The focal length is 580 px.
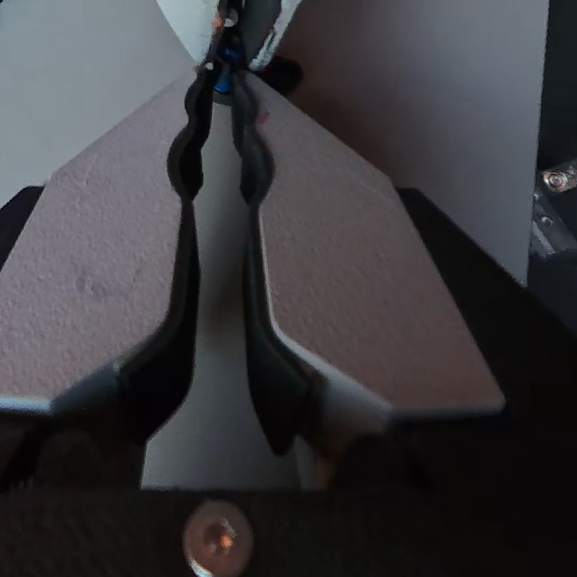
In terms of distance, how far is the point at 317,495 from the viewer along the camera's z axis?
60 millimetres

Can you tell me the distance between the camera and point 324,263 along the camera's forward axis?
3.33 inches

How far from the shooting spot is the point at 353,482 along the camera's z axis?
0.07 metres

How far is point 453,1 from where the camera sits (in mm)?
163

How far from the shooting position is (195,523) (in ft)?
0.19

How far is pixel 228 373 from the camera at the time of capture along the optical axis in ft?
0.49

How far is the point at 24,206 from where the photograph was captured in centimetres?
8.7

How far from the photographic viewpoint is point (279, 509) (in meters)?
0.06

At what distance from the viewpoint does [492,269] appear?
0.09 metres
